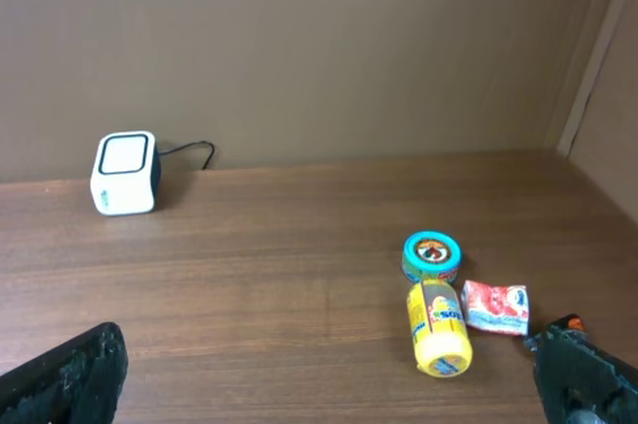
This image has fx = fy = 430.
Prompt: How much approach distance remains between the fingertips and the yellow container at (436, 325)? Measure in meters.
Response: 0.26 meters

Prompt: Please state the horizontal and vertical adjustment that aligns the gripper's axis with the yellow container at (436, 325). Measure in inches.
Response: right 4 inches and down 9 inches

